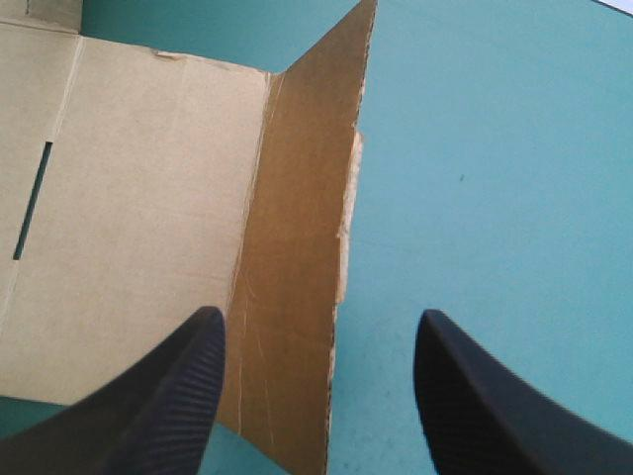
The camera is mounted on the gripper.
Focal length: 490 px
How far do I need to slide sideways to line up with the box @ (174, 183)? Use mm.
left 75 mm

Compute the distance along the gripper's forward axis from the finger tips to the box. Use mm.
roughly 139 mm

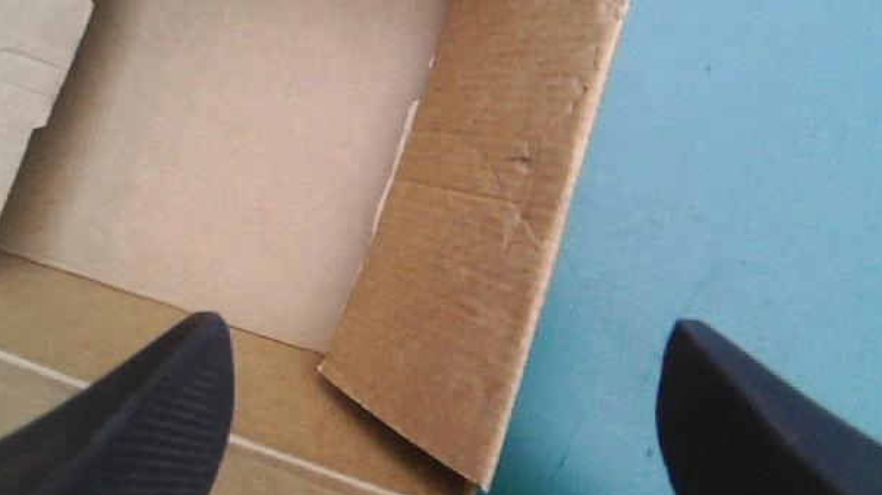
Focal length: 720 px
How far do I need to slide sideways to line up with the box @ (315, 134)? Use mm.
left 59 mm

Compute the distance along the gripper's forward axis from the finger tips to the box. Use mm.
roughly 217 mm

